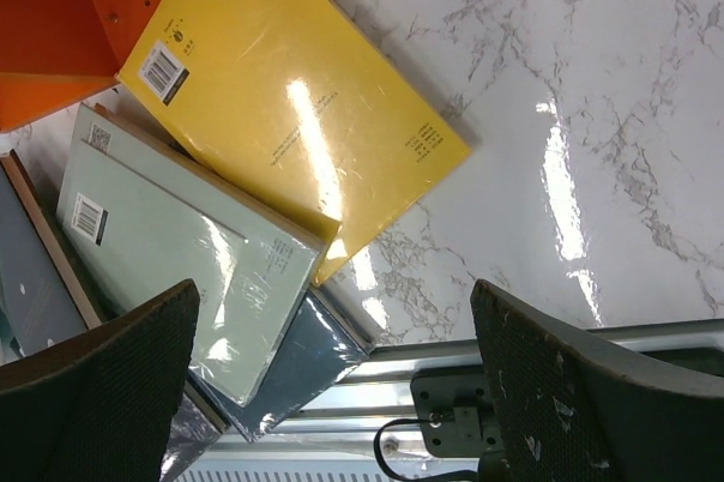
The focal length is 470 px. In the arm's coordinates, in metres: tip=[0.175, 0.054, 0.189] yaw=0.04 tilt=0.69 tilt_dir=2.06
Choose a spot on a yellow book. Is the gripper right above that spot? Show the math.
Yellow book: at (251, 67)
Spot straight below the gripper: (422, 194)
Gap right in the picture: about -0.114 m
Gap up in the picture: about 0.081 m
Picture right, in the arm's axes = (cos(yaw), sin(yaw)) = (cos(0.04), sin(0.04)) = (0.999, 0.040)
Picture up, in the arm's axes = (-sin(yaw), cos(yaw)) = (-0.040, 0.999)
Move = gap right * picture right + gap up * picture up = -0.114 * (0.999, 0.040) + 0.081 * (-0.040, 0.999) = (-0.117, 0.076) m
Goal = tip + move = (0.175, 0.054) + (-0.117, 0.076) = (0.058, 0.130) m
Length of the move = sqrt((-0.117)^2 + 0.076^2) = 0.140 m
Lined up (within 0.02 m)? 0.140 >= 0.02, so no
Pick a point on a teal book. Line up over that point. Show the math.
Teal book: at (152, 222)
Spot straight below the gripper: (422, 194)
Gap right in the picture: about -0.192 m
Gap up in the picture: about -0.027 m
Picture right, in the arm's axes = (cos(yaw), sin(yaw)) = (cos(0.04), sin(0.04)) = (0.999, 0.040)
Picture up, in the arm's axes = (-sin(yaw), cos(yaw)) = (-0.040, 0.999)
Move = gap right * picture right + gap up * picture up = -0.192 * (0.999, 0.040) + (-0.027) * (-0.040, 0.999) = (-0.191, -0.035) m
Goal = tip + move = (0.175, 0.054) + (-0.191, -0.035) = (-0.016, 0.019) m
Length of the move = sqrt((-0.191)^2 + (-0.035)^2) = 0.194 m
Lined up to begin with (within 0.02 m)? 0.194 >= 0.02, so no
